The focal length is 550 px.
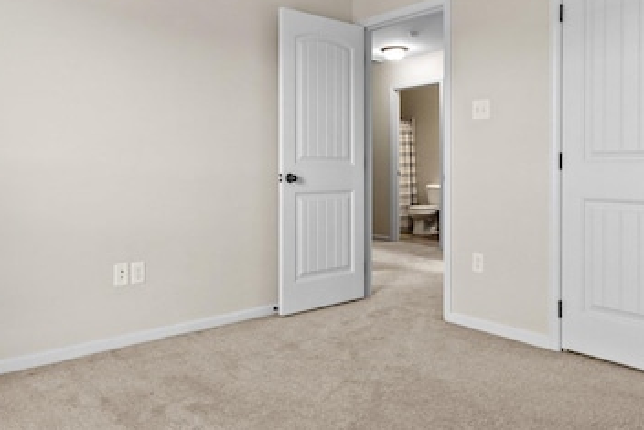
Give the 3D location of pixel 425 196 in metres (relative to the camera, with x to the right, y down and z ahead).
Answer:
(1.66, -0.31, 8.86)

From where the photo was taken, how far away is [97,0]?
9.95ft

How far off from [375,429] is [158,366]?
50.1 inches

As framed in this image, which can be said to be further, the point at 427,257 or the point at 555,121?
the point at 427,257

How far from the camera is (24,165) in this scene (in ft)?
9.34

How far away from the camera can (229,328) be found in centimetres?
358

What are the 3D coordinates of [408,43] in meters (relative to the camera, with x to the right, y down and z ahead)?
(1.03, -2.05, 6.49)

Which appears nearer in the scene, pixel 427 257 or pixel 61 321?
pixel 61 321

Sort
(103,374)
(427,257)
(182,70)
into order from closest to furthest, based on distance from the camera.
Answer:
(103,374), (182,70), (427,257)

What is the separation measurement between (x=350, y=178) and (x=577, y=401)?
86.8 inches

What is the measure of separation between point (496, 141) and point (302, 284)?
1623mm

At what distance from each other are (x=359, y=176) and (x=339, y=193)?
24cm

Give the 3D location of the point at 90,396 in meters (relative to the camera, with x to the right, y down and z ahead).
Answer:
(-1.04, 0.81, 2.55)

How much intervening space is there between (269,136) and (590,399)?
2469 mm

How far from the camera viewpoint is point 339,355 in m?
3.06

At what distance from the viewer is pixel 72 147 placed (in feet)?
9.84

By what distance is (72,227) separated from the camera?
3026 mm

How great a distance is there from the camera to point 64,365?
9.71 feet

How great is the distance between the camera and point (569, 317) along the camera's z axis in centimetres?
308

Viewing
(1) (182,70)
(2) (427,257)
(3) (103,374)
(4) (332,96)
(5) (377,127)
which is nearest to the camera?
(3) (103,374)

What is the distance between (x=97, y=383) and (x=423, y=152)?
22.8 ft

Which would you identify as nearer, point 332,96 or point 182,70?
point 182,70

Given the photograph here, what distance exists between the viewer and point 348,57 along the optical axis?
4088 millimetres
